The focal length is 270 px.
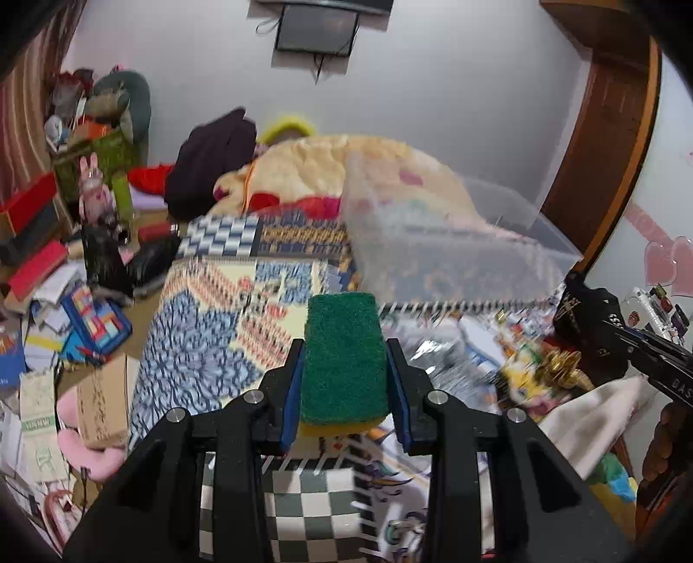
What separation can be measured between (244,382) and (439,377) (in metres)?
0.12

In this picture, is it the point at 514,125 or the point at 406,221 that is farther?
the point at 514,125

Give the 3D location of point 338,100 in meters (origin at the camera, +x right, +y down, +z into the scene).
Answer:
(-0.045, -1.010, 1.255)

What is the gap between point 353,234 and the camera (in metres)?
0.26

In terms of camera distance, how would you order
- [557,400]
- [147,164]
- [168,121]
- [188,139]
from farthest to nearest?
[147,164] → [168,121] → [188,139] → [557,400]

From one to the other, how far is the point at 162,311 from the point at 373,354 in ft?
0.58

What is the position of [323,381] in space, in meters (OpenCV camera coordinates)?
(-0.009, 0.039, 0.097)

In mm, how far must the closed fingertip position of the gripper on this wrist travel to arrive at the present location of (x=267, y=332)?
80

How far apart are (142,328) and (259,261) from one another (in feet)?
1.33

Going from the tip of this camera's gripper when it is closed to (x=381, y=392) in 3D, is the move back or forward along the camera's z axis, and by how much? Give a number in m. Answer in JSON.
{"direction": "back", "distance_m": 0.035}

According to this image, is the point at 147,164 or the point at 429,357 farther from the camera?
the point at 147,164

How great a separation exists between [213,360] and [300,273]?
109 mm

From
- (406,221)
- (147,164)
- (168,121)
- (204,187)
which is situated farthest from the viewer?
(147,164)

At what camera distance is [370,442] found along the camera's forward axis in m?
0.14

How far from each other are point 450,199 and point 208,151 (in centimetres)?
69.6

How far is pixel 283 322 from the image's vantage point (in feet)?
0.64

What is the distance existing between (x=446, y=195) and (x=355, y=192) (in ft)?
0.49

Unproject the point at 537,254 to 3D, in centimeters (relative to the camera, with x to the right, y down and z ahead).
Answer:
(17.5, -2.3, 19.9)

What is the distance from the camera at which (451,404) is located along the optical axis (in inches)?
2.84

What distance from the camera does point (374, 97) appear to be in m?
1.27

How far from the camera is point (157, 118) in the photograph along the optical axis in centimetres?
105.8

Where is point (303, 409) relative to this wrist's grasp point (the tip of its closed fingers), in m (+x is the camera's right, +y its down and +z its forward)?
(-0.016, 0.014, -0.040)

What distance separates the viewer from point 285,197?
59.5 cm

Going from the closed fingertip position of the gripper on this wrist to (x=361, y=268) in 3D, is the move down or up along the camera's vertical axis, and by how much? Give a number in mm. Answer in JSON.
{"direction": "up", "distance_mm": 44}

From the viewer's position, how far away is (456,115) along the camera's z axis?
137.8 centimetres

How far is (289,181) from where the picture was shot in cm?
64.5
